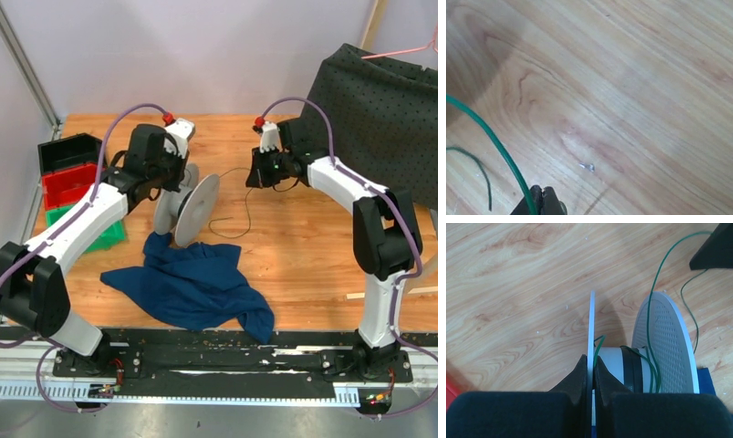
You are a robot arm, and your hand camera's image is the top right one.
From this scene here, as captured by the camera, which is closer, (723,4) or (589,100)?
(723,4)

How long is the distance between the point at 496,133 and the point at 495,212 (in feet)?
0.18

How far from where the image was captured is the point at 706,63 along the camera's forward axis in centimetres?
21.2

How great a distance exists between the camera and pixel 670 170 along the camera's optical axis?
21.5cm

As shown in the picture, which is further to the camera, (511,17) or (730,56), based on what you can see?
(511,17)

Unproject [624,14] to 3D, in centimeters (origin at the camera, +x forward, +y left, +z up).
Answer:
(22.7, -1.9, 5.4)

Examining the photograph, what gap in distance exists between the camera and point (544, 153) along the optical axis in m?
0.24

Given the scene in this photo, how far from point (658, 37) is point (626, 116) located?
0.158 feet

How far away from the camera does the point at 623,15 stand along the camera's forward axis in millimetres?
227

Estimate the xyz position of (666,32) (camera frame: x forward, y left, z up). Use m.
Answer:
(0.219, -0.043, 0.041)

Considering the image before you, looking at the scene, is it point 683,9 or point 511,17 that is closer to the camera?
point 683,9

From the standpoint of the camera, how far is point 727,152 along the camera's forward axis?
207 mm

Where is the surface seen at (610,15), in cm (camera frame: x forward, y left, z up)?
(22.9, -1.2, 5.4)

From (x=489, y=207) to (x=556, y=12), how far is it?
0.14 m

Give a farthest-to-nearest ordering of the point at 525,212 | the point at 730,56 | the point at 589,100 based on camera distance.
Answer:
the point at 589,100, the point at 730,56, the point at 525,212

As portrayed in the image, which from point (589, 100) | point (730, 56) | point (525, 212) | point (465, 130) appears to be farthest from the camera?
point (465, 130)

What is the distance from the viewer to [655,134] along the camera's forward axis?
0.22 m

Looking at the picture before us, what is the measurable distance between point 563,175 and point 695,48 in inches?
4.21

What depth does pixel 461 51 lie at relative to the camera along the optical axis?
262 mm

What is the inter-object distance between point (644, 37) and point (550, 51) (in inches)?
2.30

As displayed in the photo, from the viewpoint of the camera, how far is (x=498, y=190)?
25.0 centimetres

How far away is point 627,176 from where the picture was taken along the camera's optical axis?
223 millimetres

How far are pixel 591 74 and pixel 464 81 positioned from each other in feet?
0.30
